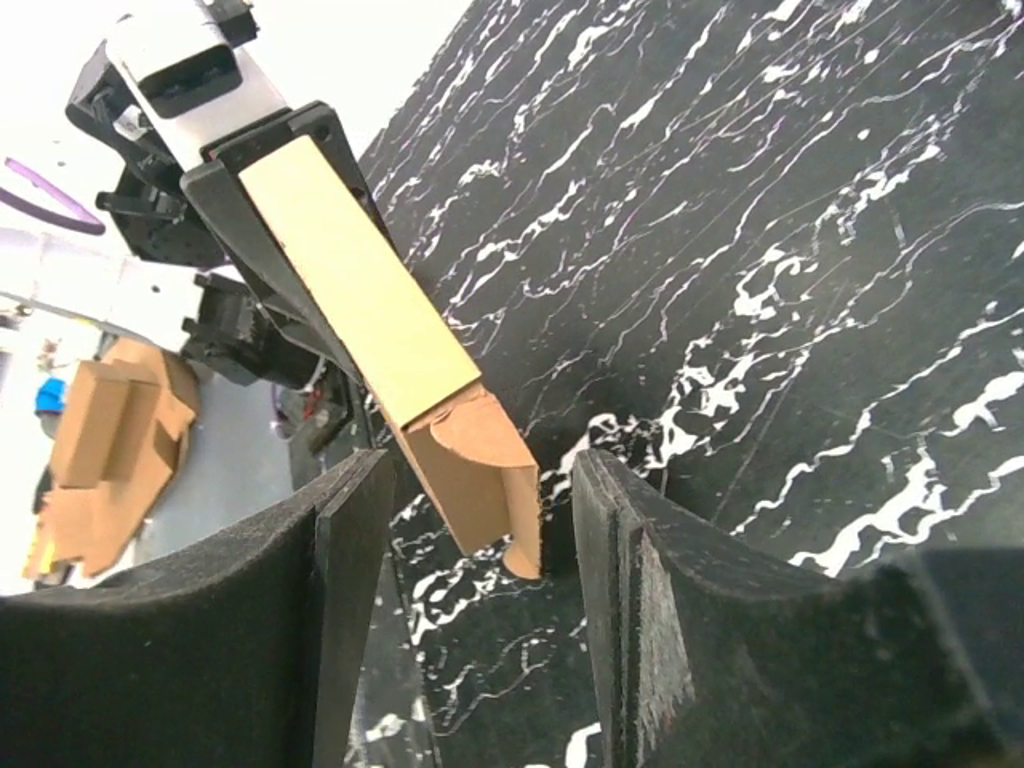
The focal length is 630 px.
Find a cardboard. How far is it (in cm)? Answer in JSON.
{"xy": [386, 348], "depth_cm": 20.3}
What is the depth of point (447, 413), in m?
0.195
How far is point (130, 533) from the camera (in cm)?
98.1
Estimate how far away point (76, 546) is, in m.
1.091
